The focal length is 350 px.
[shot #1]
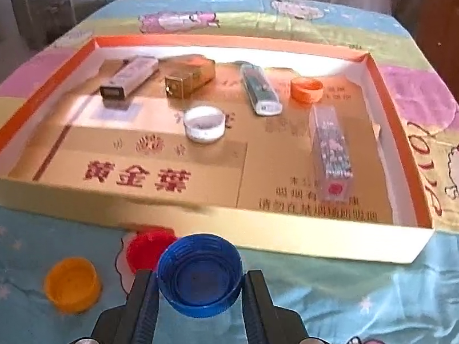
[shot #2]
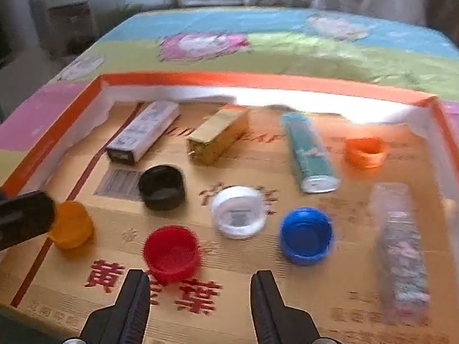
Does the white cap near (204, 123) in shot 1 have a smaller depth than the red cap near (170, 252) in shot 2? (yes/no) no
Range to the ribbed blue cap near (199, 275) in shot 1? about 4.9 inches
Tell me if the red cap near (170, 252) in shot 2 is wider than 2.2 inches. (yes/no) no
